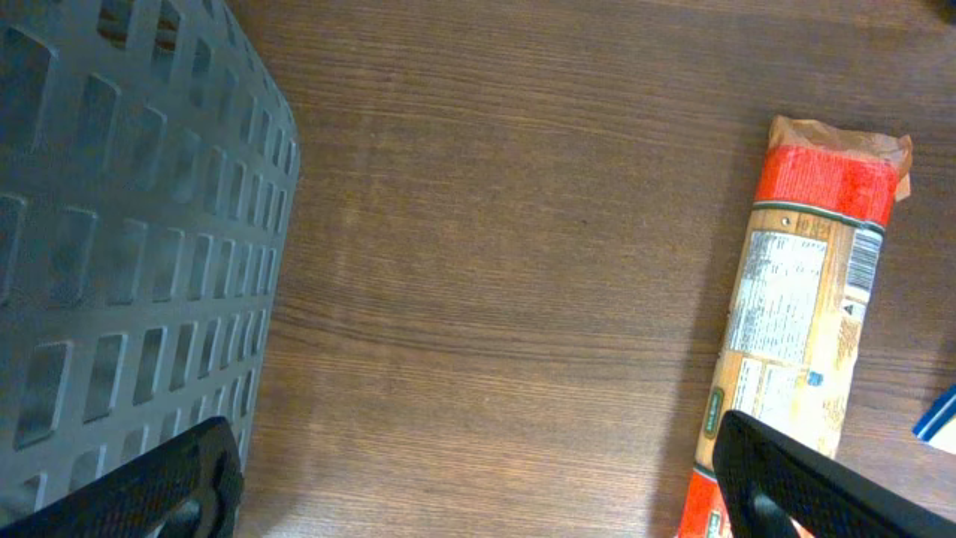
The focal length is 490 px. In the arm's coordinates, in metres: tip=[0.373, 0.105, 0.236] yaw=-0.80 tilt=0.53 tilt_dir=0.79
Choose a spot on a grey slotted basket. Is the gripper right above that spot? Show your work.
Grey slotted basket: at (151, 136)
Where the gripper would land: (483, 344)
Gap right in the picture ≈ -0.121 m
Gap up in the picture ≈ 0.087 m
Picture right, in the arm's axes = (cos(yaw), sin(yaw)) = (cos(-0.80), sin(-0.80)) = (0.697, -0.717)
Picture up, in the arm's axes = (-sin(yaw), cos(yaw)) = (0.717, 0.697)
Move = gap right * picture right + gap up * picture up = -0.121 * (0.697, -0.717) + 0.087 * (0.717, 0.697) = (-0.022, 0.147) m
Target = tip + move = (0.373, 0.105) + (-0.022, 0.147) = (0.351, 0.252) m
Length of the move = sqrt((-0.022)^2 + 0.147^2) = 0.149 m
Lined up (within 0.02 m)? 0.149 >= 0.02, so no
